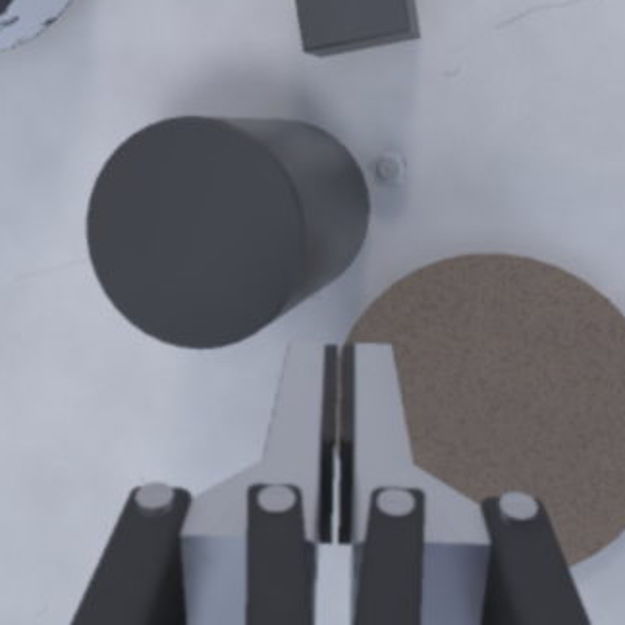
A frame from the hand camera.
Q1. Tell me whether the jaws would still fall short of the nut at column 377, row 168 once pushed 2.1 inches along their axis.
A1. Yes.

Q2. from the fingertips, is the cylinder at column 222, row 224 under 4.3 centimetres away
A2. No.

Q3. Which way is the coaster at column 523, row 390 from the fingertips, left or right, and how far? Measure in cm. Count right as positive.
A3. 5.0

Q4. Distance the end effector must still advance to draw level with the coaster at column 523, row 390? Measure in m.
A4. 0.085

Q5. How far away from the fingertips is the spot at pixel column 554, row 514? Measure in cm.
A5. 13.3

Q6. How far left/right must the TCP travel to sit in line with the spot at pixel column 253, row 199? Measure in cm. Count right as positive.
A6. -1.9

